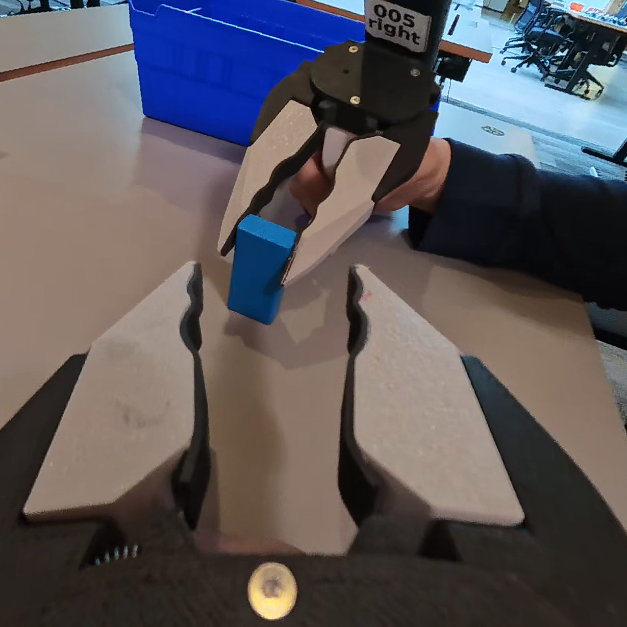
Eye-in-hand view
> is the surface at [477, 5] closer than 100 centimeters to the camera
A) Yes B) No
B) No
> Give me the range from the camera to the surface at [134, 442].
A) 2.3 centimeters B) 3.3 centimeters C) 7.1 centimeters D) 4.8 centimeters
C) 7.1 centimeters
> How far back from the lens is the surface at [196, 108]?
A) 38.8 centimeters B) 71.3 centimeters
A) 38.8 centimeters
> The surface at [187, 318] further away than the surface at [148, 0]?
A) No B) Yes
A) No
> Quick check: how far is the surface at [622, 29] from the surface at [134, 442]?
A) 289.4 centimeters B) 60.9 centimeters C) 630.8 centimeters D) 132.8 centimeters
C) 630.8 centimeters
